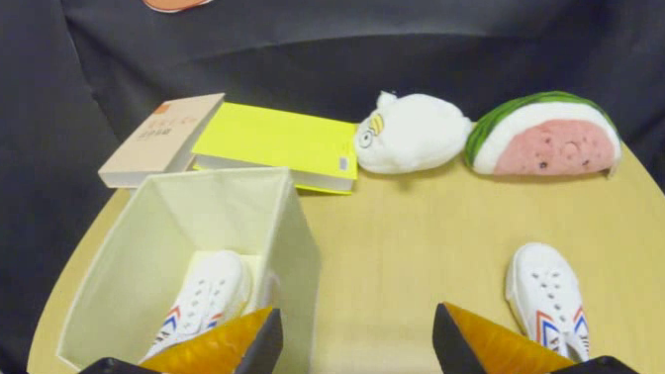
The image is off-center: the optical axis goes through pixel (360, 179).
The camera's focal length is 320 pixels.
Prompt: Give three numbers, x, y, z, in centimetres: the position of the white plush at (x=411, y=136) relative to the camera, with axes x right, y down, z forward.
Response: (7.6, -8.1, 47.4)

Prompt: Determine the vector, in centimetres, from the camera's origin to the white sneaker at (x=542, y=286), with components along x right, y down, z forward.
Response: (20.7, 13.5, 30.2)

